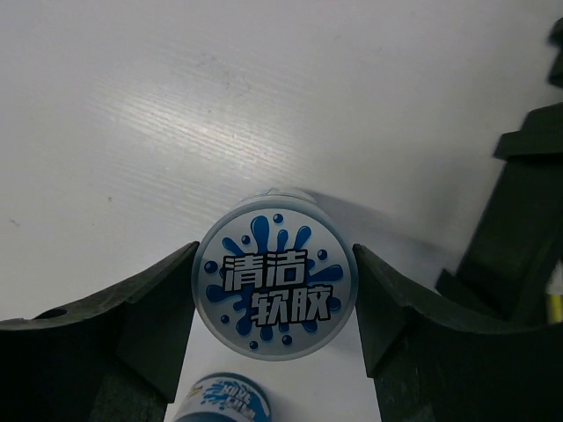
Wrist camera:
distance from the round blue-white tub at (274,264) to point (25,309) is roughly 23.1 cm
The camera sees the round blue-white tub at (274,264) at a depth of 12.8 cm.
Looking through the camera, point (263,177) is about 22.4 cm away.
